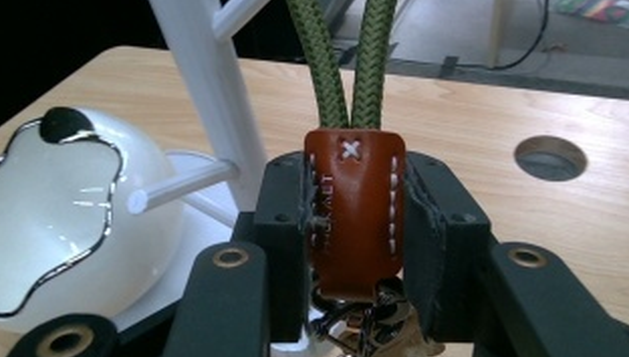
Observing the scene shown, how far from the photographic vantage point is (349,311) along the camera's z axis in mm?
97

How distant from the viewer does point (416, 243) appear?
0.275 ft

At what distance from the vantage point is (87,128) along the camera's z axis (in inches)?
9.47

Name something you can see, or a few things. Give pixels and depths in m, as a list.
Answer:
- short peg (178, 184): 0.136 m

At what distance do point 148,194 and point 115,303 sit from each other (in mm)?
147

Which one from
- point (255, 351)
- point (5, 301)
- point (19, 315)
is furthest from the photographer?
point (5, 301)

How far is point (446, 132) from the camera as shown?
363 mm

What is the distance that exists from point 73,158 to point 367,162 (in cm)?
26.8

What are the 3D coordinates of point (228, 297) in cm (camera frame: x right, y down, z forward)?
(-1.2, 1.7, 6.2)

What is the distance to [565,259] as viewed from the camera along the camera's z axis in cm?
26.8

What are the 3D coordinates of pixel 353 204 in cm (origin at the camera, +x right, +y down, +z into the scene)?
(0.8, 0.5, 8.9)

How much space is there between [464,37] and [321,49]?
178.1cm

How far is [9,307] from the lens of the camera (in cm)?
24.9

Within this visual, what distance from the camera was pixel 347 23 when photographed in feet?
6.297

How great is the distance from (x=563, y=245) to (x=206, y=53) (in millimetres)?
248

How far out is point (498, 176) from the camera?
321mm

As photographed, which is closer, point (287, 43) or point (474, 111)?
point (474, 111)

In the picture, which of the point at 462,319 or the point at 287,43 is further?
the point at 287,43
